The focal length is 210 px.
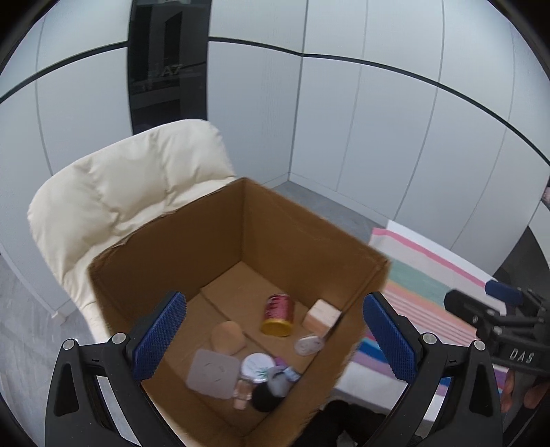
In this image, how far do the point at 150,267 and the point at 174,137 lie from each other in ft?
1.044

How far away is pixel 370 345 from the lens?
0.316 meters

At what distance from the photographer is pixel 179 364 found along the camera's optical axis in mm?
294

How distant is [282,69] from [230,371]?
144.8 cm

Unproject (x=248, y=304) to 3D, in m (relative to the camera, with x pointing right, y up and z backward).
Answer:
(-0.052, -0.147, -0.410)

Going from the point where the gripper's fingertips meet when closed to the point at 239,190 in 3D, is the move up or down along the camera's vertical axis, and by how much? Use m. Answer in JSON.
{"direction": "up", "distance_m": 0.108}

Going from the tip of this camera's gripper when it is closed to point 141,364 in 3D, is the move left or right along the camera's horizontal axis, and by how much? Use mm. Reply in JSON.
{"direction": "left", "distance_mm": 50}

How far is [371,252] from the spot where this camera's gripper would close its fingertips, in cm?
19.2

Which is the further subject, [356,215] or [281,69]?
[356,215]

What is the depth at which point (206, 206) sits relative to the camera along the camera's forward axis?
31.6 centimetres

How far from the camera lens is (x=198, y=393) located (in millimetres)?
260

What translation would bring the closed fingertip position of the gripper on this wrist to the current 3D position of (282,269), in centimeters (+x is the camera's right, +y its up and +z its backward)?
(1.7, -4.0, -28.7)

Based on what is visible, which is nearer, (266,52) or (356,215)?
(266,52)

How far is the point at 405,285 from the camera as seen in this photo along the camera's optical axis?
0.423 meters

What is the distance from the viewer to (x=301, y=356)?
1.087ft

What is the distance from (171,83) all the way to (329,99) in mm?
978

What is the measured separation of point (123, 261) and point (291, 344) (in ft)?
1.025

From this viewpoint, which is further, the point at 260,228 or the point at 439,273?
the point at 439,273

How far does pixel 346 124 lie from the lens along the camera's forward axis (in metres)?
1.176

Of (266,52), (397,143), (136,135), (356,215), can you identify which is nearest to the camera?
(136,135)

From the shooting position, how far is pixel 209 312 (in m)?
0.386

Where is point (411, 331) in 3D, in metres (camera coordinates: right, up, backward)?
(0.058, -0.041, -0.067)

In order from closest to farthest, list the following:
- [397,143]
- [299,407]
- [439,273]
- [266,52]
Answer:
[299,407], [439,273], [266,52], [397,143]

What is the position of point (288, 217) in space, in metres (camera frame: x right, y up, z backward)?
(0.024, 0.024, -0.341)

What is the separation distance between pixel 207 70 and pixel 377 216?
1.360 m

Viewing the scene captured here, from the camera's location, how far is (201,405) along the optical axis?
0.227m
